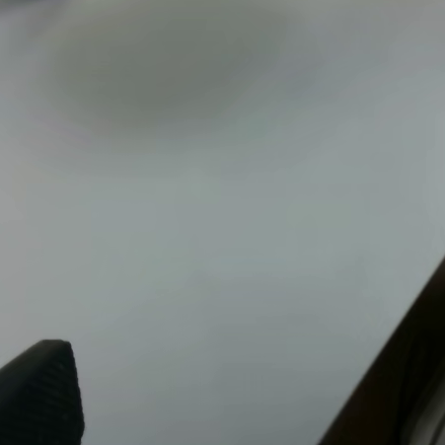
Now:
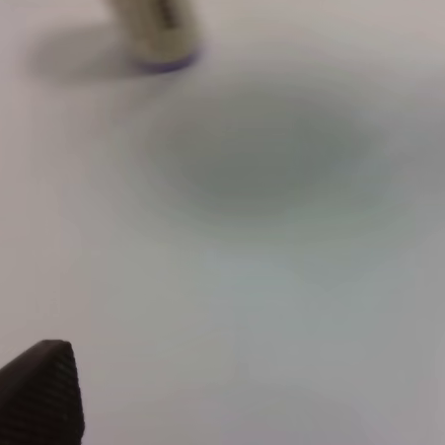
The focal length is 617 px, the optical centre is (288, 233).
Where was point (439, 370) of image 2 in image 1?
[389, 247]
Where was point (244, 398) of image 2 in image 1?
[215, 315]
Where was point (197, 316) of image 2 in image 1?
[151, 248]
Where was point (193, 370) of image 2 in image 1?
[160, 300]
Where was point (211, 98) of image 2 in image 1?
[106, 11]
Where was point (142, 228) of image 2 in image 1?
[73, 171]
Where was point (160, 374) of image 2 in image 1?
[131, 310]
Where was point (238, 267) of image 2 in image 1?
[179, 190]
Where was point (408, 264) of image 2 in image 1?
[343, 150]
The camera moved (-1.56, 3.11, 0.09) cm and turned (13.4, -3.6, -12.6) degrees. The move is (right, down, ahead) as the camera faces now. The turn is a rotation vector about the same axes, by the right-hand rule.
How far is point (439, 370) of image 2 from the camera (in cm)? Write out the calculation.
Match in image 1: (389, 247)
Lens distortion: small
Without the rotation = (389, 247) rotated by (-13.4, 3.6, 12.6) degrees = (412, 423)
Disparity in y = 423 - 370 = 53 px
Pixels from centre = 423 - 233 = 190 px
Depth = (focal length × move down - pixels from centre × move ahead) / disparity = (617 × 3.11 - 190 × 0.09) / 53 = (1918.87 - 17.1) / 53 = 1901.77 / 53 = 35.9 cm
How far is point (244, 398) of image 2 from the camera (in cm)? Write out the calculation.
Match in image 1: (215, 315)
Lens distortion: small
Without the rotation = (215, 315) rotated by (-13.4, 3.6, 12.6) degrees = (218, 452)
Disparity in y = 452 - 398 = 54 px
Pixels from centre = 452 - 233 = 219 px
Depth = (focal length × move down - pixels from centre × move ahead) / disparity = (617 × 3.11 - 219 × 0.09) / 54 = (1918.87 - 19.71) / 54 = 1899.16 / 54 = 35.2 cm
